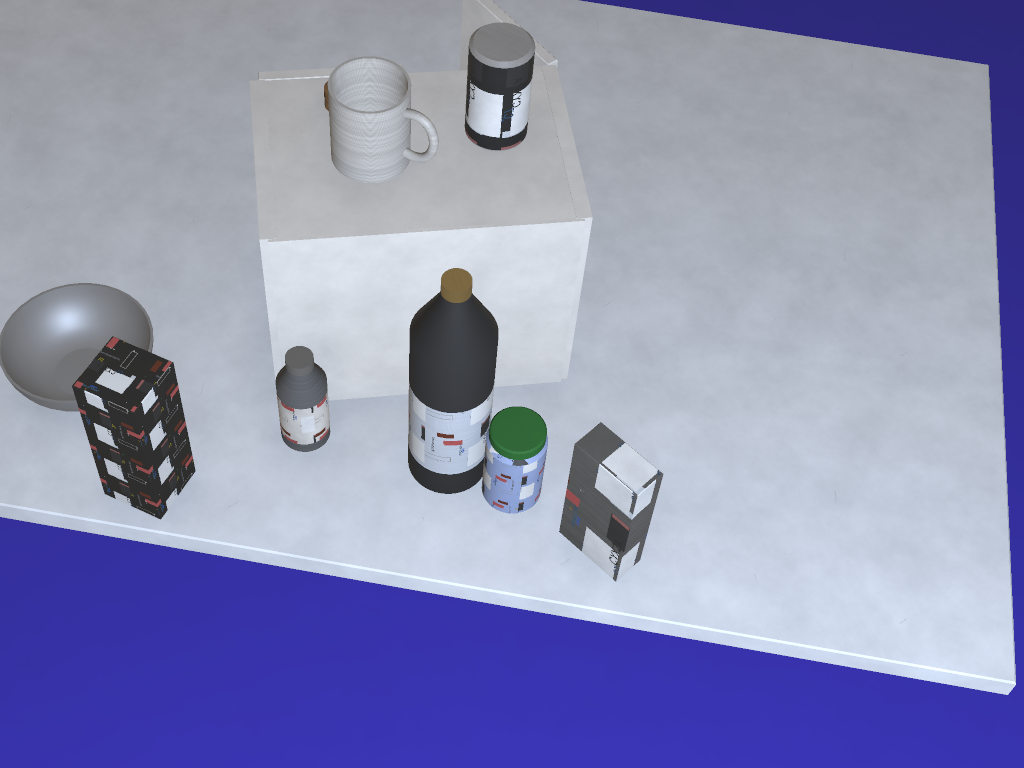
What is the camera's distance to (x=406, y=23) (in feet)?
6.761

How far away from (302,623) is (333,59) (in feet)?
2.802

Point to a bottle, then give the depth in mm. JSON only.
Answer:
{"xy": [303, 401], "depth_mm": 1555}

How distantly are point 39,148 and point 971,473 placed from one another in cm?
121.1

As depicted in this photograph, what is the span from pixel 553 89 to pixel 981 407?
62.7cm

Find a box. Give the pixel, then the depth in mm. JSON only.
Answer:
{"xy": [135, 426], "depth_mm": 1429}

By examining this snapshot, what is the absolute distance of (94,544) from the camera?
2322 mm

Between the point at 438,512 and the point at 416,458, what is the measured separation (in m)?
0.065

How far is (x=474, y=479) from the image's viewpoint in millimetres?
1610

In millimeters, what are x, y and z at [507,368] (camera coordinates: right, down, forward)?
(-5, -18, 1675)

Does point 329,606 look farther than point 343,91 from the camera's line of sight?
Yes

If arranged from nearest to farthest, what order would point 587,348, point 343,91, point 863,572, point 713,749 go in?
point 343,91 → point 863,572 → point 587,348 → point 713,749

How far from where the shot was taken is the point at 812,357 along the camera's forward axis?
5.761 ft

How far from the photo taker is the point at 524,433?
1519mm

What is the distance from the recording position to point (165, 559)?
2.314 metres

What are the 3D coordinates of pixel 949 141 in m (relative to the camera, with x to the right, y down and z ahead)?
(0.591, -0.328, 1.990)

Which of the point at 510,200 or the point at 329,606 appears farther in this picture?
the point at 329,606

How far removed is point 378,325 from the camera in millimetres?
1577

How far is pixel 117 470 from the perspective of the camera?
152.4 cm
